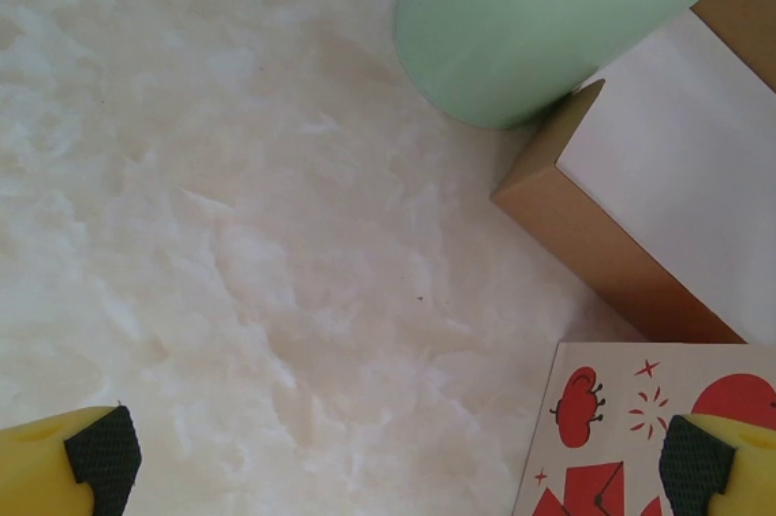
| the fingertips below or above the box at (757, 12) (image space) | below |
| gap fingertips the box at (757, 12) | 369 millimeters |
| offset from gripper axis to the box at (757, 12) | right 221 millimeters, up 55 millimeters |
